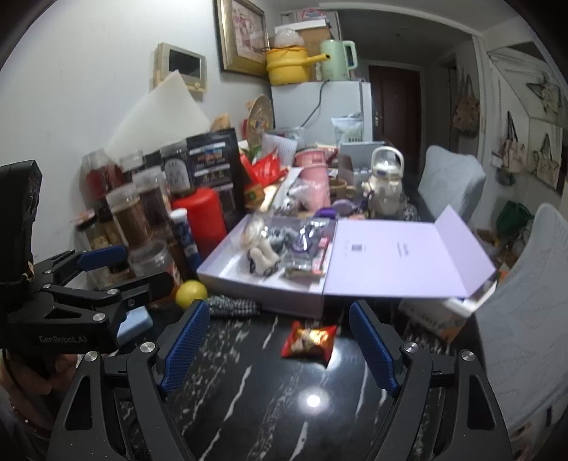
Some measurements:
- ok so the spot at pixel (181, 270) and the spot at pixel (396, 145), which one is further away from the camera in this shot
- Comparing the spot at pixel (396, 145) and the spot at pixel (181, 270), the more distant object is the spot at pixel (396, 145).
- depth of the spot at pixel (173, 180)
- From the viewpoint of this photo, the spot at pixel (173, 180) is 0.385 m away.
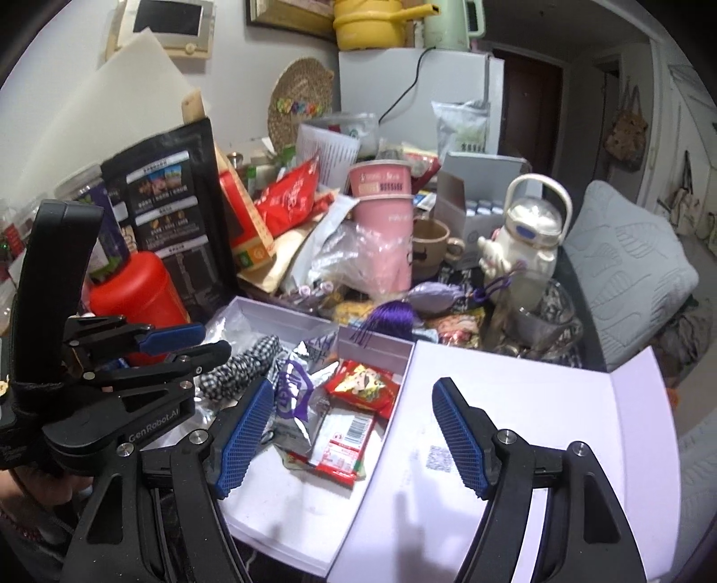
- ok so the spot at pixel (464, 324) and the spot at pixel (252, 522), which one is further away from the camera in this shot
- Comparing the spot at pixel (252, 522) and the spot at pixel (464, 324), the more distant object is the spot at pixel (464, 324).
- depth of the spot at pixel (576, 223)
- From the viewpoint of this photo, the spot at pixel (576, 223) is 0.505 m away.
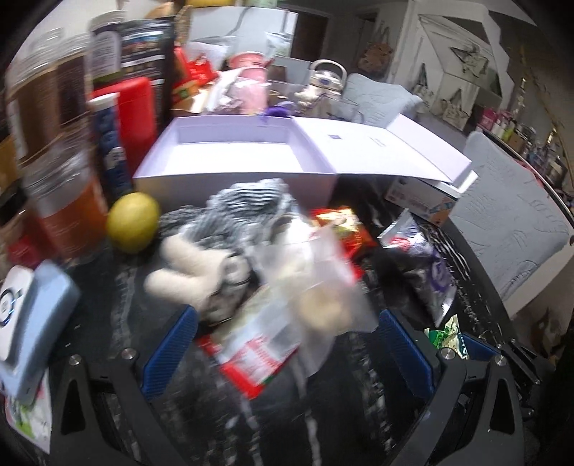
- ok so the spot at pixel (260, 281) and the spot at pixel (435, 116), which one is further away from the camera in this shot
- Comparing the spot at pixel (435, 116) and the spot at pixel (260, 281), the more distant object is the spot at pixel (435, 116).
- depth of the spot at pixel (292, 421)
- From the viewpoint of this photo, the spot at pixel (292, 421) is 0.118 m away.
